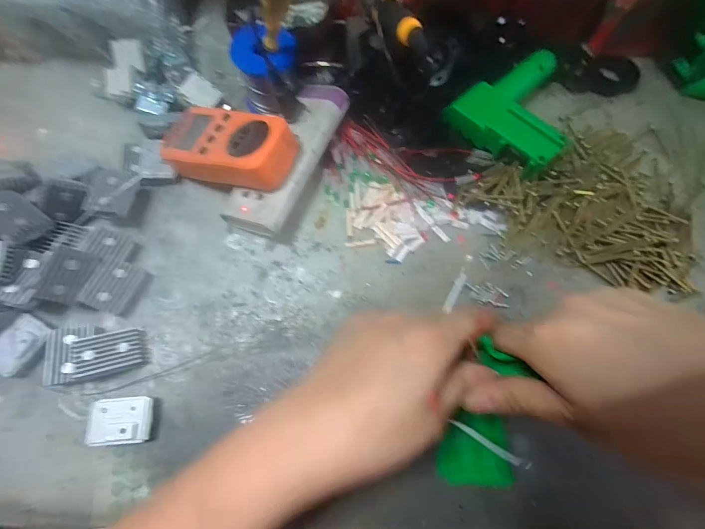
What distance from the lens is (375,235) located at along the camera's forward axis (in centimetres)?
32.5

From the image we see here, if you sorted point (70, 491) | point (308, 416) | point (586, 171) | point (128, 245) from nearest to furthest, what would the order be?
point (308, 416) < point (70, 491) < point (128, 245) < point (586, 171)

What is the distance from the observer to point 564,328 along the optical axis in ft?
0.501

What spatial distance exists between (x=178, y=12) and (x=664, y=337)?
54.0 centimetres

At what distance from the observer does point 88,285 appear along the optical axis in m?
0.279

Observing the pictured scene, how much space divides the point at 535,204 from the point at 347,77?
251 millimetres

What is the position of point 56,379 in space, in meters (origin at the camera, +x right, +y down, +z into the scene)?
(-0.235, 0.091, 0.261)

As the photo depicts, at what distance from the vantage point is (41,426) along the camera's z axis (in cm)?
26.5

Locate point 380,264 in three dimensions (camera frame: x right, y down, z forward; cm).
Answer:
(2.7, 0.0, 31.7)

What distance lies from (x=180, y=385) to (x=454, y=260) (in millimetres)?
270

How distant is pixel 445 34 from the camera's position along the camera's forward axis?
366 millimetres

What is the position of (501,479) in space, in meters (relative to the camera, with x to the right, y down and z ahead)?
(0.102, 0.147, 0.224)

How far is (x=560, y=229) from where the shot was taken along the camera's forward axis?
0.324 m

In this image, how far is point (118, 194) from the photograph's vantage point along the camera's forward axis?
1.009ft

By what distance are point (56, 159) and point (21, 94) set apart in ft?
0.416

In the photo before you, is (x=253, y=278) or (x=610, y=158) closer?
(x=253, y=278)

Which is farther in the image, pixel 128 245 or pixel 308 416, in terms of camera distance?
pixel 128 245

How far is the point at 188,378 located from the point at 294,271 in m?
0.128

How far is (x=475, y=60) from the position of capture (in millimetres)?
403

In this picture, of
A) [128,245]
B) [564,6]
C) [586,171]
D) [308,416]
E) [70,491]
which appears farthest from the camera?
[564,6]

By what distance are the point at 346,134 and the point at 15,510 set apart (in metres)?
0.419

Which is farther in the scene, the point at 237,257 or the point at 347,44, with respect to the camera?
the point at 347,44

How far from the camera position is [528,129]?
324mm
